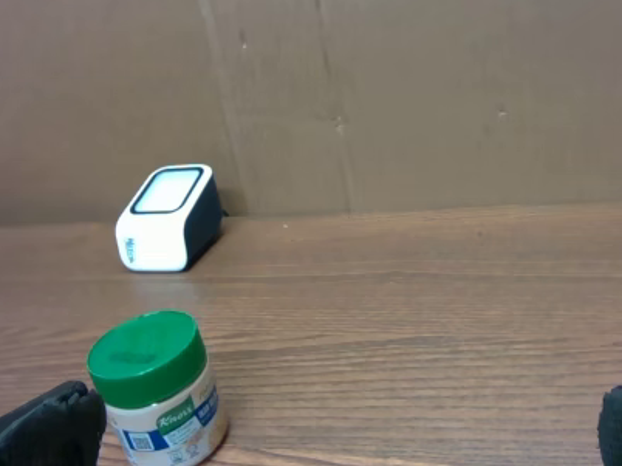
[request] Stretching a string straight from the camera to each, which of the green-lidded jar or the white barcode scanner needs more string?
[A] the green-lidded jar [B] the white barcode scanner
[reply] B
[request] Towing the green-lidded jar and the white barcode scanner away from the lens together, is the green-lidded jar the trailing one?
[A] no [B] yes
[reply] B
[request] With col = int(2 * x / width), which index would the green-lidded jar get, column 0 or column 1?
[A] column 1 [B] column 0
[reply] B
